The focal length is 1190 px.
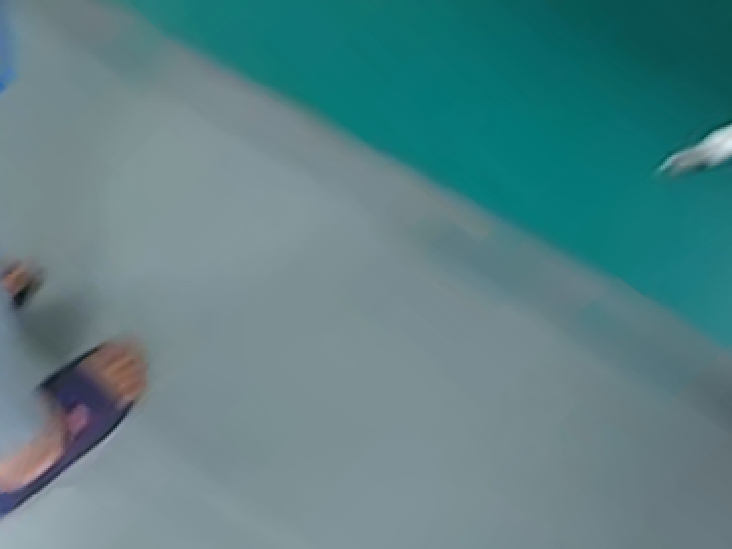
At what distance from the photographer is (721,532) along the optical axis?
134.0 centimetres

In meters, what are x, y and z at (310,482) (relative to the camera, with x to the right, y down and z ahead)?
(-0.063, 0.234, 1.349)

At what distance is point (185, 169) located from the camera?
1.355m

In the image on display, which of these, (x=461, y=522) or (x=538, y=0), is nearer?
(x=538, y=0)

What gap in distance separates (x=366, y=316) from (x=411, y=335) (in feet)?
0.189

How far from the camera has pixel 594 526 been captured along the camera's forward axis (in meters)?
1.361

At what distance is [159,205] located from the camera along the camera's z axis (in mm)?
1368

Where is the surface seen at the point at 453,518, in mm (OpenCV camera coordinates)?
(100, 279, 1371)

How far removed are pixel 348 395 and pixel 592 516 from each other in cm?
30.9

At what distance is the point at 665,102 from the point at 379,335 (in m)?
0.558

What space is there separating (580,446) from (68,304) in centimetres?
61.0

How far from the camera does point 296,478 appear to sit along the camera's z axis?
53.02 inches

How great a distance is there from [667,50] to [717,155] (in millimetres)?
156

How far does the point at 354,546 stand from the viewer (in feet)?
4.416

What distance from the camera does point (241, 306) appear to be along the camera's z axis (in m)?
1.387

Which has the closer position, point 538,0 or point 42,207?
point 538,0

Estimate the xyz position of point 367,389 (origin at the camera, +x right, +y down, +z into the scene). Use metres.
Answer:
(0.002, 0.132, 1.375)

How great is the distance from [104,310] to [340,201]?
305mm

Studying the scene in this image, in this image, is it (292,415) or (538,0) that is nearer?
(538,0)

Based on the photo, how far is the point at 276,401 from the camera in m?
1.372

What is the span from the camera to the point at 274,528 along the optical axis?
51.93 inches
